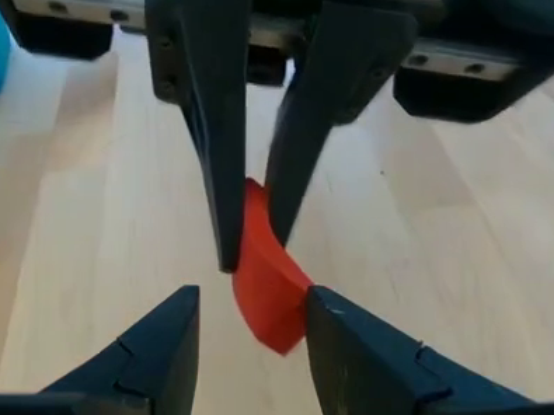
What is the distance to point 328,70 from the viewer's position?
14.0 centimetres

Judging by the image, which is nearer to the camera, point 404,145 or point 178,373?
point 178,373

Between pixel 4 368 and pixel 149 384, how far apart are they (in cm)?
21.7

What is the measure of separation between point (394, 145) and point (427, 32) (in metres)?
0.182

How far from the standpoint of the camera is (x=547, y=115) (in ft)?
1.179

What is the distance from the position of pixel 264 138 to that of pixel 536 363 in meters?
0.216

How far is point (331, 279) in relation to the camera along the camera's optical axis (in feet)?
0.866

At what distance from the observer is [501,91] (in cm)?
18.3

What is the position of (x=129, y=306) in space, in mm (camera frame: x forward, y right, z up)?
(248, -84, -56)

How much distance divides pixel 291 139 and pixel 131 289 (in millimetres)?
162

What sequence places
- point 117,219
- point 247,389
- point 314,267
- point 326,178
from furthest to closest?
point 326,178 > point 117,219 > point 314,267 > point 247,389

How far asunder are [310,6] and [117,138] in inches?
9.48

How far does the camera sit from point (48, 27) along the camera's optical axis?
15.6 centimetres

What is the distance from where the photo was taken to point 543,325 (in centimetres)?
24.9

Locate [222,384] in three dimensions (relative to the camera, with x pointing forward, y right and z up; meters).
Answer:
(0.222, -0.028, -0.089)

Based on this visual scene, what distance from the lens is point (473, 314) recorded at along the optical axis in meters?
0.252

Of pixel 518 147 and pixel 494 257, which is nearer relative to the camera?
pixel 494 257

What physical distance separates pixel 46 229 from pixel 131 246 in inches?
2.45

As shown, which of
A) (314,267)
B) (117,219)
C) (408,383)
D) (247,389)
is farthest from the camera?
(117,219)

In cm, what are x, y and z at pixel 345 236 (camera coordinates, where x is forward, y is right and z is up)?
(28.4, 4.1, -1.8)

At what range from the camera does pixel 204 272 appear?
0.265 m

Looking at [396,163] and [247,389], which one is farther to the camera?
[396,163]

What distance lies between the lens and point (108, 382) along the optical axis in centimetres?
5.9
